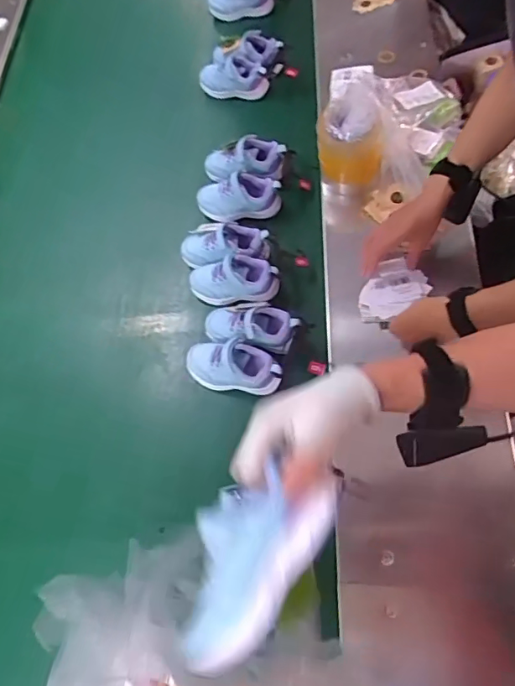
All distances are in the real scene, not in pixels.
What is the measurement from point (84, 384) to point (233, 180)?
0.447 m

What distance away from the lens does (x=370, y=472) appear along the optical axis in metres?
0.849

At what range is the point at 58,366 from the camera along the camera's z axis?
2.912ft

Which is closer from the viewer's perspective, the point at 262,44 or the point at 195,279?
the point at 195,279

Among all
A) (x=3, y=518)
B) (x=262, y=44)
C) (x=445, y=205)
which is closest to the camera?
(x=445, y=205)

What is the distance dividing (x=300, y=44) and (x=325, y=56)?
540 millimetres

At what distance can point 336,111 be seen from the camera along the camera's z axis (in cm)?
81.4

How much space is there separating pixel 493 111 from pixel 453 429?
49.4 cm

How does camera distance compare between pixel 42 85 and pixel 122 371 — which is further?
pixel 42 85

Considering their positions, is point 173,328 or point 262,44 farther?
point 262,44

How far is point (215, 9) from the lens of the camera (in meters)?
1.204

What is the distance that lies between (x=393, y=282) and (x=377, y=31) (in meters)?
0.966

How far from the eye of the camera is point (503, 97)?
679 millimetres

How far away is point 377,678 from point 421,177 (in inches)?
30.97

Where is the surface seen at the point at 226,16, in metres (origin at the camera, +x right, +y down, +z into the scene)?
(-0.073, -0.777, 1.204)

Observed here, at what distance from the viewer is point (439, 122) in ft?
2.995

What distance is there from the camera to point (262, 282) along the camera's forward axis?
2.714 ft

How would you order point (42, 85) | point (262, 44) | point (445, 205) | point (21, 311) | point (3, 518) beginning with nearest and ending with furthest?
1. point (445, 205)
2. point (3, 518)
3. point (21, 311)
4. point (262, 44)
5. point (42, 85)

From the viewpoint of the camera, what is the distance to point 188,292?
2.926 ft

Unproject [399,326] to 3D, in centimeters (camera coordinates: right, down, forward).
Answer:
(19.2, -2.2, 68.3)

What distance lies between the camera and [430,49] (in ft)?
3.619

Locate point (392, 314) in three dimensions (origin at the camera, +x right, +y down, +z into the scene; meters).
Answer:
(0.204, -0.042, 0.761)

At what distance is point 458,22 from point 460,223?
0.732 meters
